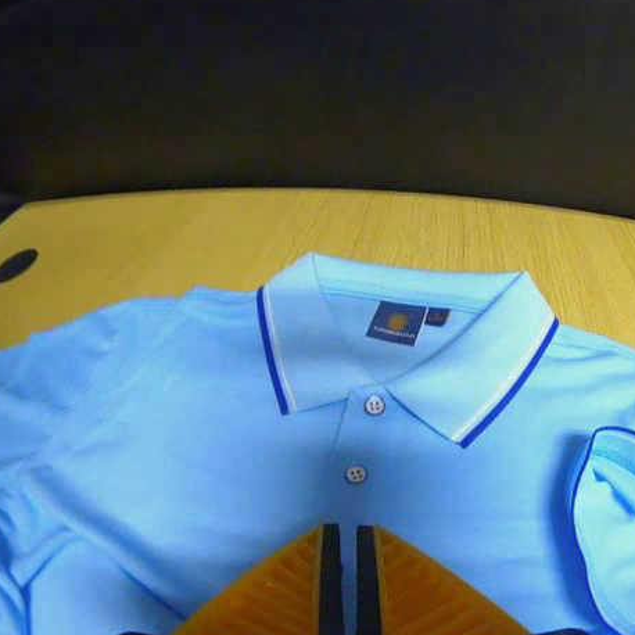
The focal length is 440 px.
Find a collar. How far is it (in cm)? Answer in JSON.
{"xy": [455, 388], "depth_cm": 21.3}
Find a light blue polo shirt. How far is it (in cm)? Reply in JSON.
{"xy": [369, 395], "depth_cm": 21.4}
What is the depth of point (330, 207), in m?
0.35
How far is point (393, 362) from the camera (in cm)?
23.5
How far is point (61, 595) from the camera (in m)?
0.13
